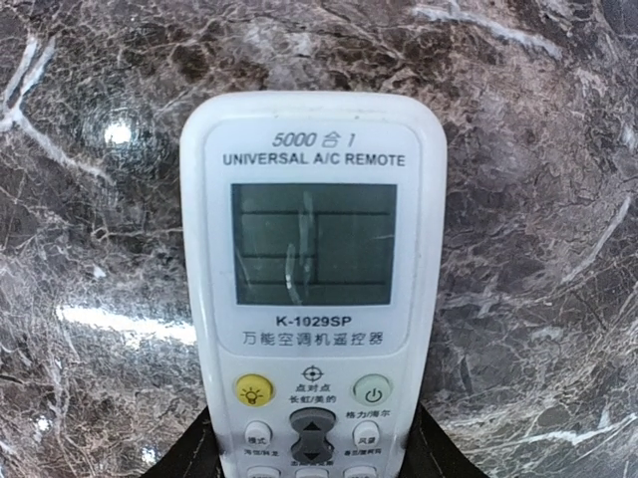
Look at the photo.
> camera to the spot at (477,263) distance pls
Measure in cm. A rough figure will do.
9 centimeters
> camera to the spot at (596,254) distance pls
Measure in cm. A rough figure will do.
9 centimeters
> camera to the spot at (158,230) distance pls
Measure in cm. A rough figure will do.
8 centimeters
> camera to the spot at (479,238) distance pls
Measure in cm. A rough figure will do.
8 centimeters
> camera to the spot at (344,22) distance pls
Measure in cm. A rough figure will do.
7 centimeters
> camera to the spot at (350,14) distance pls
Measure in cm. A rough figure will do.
7 centimeters
